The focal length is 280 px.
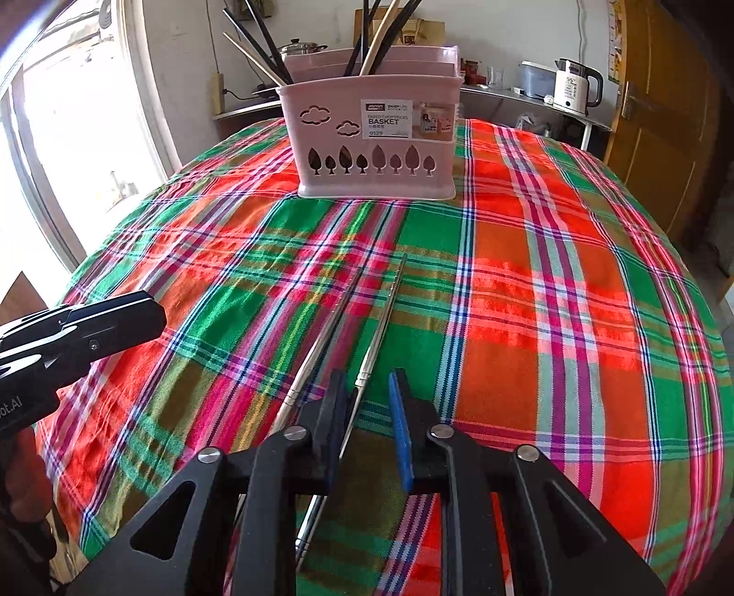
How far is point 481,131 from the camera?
372 mm

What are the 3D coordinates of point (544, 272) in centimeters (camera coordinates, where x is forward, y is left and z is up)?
(16.0, -12.0, 2.4)

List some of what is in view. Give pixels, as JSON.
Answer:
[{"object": "kettle", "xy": [572, 86]}, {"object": "bright window", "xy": [59, 150]}]

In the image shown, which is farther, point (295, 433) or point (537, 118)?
point (537, 118)

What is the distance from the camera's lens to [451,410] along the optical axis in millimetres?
115

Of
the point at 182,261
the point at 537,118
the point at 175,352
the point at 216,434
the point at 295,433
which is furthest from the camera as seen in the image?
the point at 537,118

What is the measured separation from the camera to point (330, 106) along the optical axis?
0.175 m

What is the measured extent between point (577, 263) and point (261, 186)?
29.6 cm

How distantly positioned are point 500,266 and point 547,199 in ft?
0.436

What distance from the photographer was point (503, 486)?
0.060 m

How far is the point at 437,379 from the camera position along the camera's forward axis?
12.5cm

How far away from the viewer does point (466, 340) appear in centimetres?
13.6

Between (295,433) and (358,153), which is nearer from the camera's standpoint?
(295,433)

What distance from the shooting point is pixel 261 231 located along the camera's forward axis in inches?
8.31

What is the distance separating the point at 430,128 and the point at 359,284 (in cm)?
13.3

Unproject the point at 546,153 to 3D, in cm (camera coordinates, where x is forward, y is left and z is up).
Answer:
(32.4, -28.3, 24.0)

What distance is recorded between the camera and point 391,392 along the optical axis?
0.108 m

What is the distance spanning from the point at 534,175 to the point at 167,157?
4.769 feet
